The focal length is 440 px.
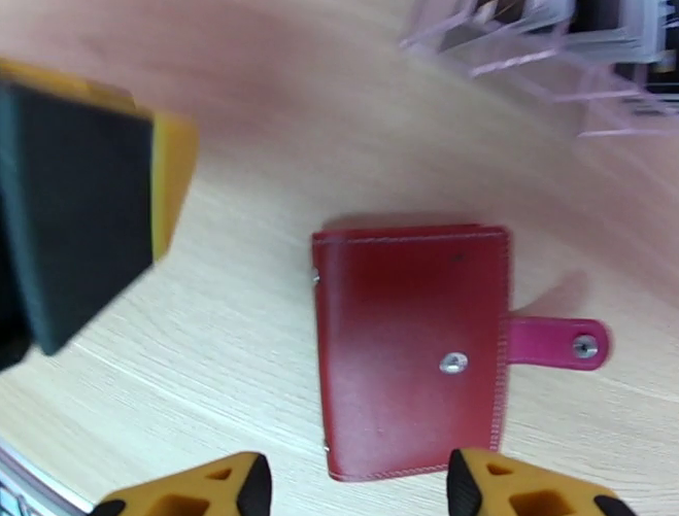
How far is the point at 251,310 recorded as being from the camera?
0.581 ft

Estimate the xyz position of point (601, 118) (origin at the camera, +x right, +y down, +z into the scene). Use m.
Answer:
(0.124, -0.066, 0.170)

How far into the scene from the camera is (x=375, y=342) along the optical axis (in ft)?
0.532

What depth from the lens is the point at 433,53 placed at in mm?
168

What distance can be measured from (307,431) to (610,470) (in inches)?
6.86

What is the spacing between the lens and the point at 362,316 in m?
0.161

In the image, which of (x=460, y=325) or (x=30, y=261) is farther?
(x=460, y=325)

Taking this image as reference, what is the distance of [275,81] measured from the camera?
16.9cm

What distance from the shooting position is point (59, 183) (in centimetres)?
6.7

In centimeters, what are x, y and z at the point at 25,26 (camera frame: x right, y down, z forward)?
(-18.2, -13.2, 16.4)

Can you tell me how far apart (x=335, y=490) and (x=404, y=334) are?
8.9 centimetres

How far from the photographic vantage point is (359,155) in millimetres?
172

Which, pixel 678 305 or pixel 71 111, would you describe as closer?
pixel 71 111

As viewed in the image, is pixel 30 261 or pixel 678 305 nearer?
pixel 30 261

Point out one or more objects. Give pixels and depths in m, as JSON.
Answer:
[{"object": "light wood tabletop", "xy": [269, 139], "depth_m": 0.171}]

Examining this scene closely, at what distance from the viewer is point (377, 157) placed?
0.172 m

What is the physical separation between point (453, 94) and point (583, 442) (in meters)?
0.185

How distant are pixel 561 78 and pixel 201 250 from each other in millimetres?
179
